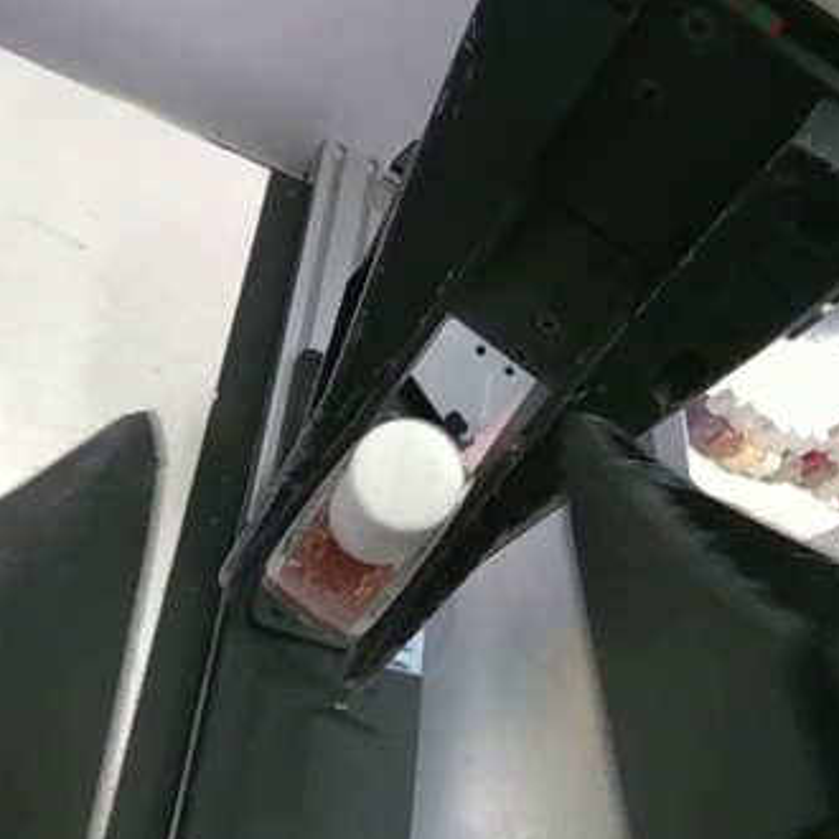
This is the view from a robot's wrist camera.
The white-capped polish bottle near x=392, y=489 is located 0.013 metres from the end effector's fingertips.
